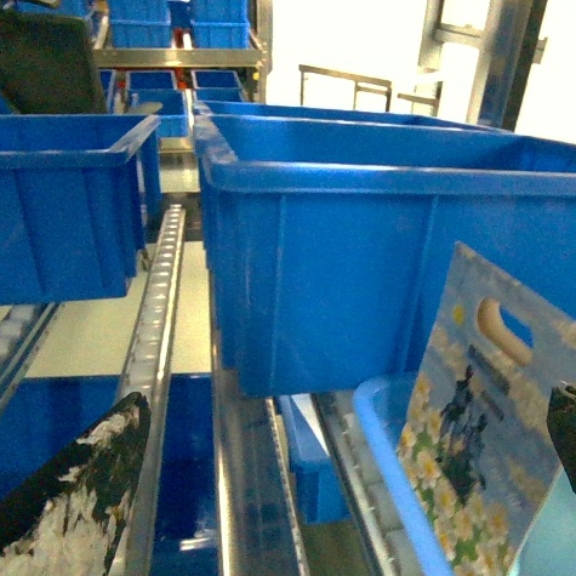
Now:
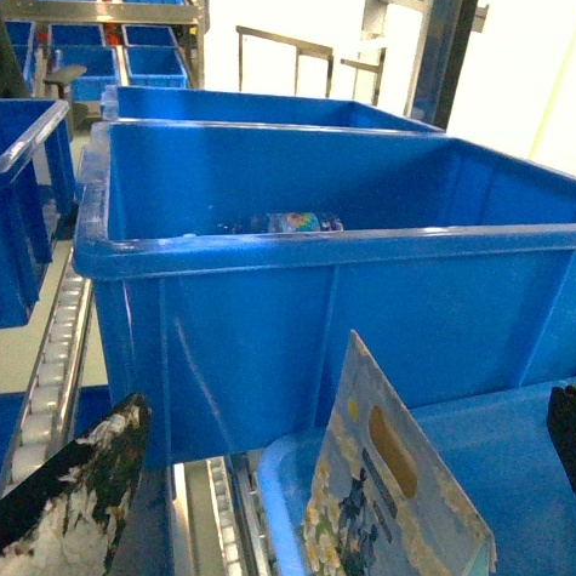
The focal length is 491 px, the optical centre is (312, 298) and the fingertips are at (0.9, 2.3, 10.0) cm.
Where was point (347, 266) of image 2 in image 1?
[444, 198]
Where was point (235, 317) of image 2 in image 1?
[342, 240]
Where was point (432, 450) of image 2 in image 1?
[550, 306]
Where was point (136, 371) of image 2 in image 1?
[253, 287]
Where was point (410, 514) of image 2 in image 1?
[526, 381]
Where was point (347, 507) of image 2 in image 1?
[450, 412]
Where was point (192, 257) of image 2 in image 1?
[310, 175]
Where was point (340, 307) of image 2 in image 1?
[435, 240]
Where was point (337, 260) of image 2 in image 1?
[437, 190]
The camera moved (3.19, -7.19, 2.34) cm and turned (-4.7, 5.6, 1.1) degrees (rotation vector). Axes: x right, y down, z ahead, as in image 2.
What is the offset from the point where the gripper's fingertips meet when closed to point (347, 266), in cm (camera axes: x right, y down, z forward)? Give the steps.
In image 1: (444, 198)
Lens distortion: small
Without the rotation = (444, 198) rotated by (4.7, -5.6, -1.1) degrees = (394, 156)
Shift in y = 156 - 266 = -110 px
Pixels from centre = 156 - 298 = -142 px
Depth = (focal length × move down - pixels from centre × move ahead) / shift = (491 × (-7.19) - (-142) × 2.34) / (-110) = (-3530.29 - (-332.28)) / (-110) = -3198.01 / (-110) = 29.1 cm
Right of the camera = (x - centre x) × depth / focal length = (347 - 312) × 29.1 / 491 = 2.1 cm
Down from the camera = (y - centre y) × depth / focal length = (266 - 298) × 29.1 / 491 = -1.9 cm
Offset = (right, down, depth) - fingertips = (2.1, -1.9, 29.1) - (0.9, 2.3, 10.0) = (1.2, -4.2, 19.1) cm
Between the fingers? no
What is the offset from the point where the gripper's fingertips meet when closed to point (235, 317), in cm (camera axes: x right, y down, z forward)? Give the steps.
In image 1: (342, 240)
Lens distortion: small
Without the rotation = (342, 240) rotated by (4.7, -5.6, -1.1) degrees = (292, 199)
Shift in y = 199 - 317 = -118 px
Pixels from centre = 199 - 298 = -99 px
Depth = (focal length × move down - pixels from centre × move ahead) / shift = (491 × (-7.19) - (-99) × 2.34) / (-118) = (-3530.29 - (-231.66)) / (-118) = -3298.63 / (-118) = 28.0 cm
Right of the camera = (x - centre x) × depth / focal length = (235 - 312) × 28.0 / 491 = -4.4 cm
Down from the camera = (y - centre y) × depth / focal length = (317 - 298) × 28.0 / 491 = 1.1 cm
Offset = (right, down, depth) - fingertips = (-4.4, 1.1, 28.0) - (0.9, 2.3, 10.0) = (-5.3, -1.2, 18.0) cm
Between the fingers? no
